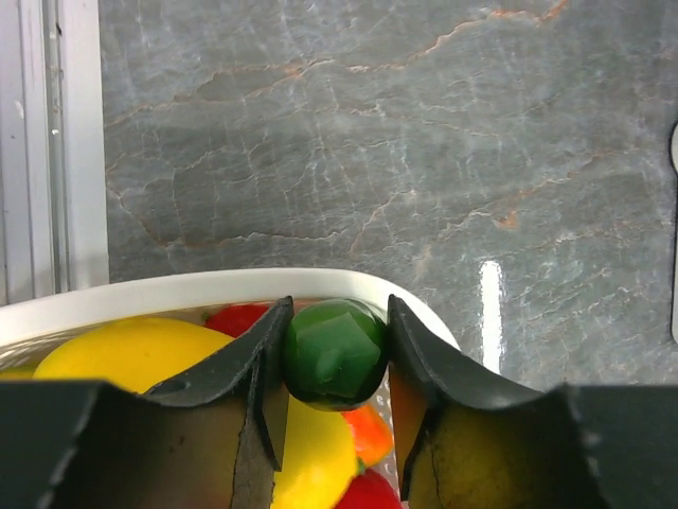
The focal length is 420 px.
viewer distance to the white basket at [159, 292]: 147 millimetres
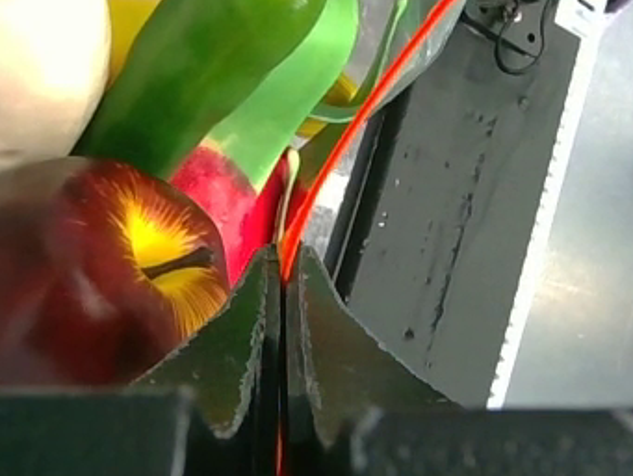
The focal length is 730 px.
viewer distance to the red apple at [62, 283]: 137 millimetres
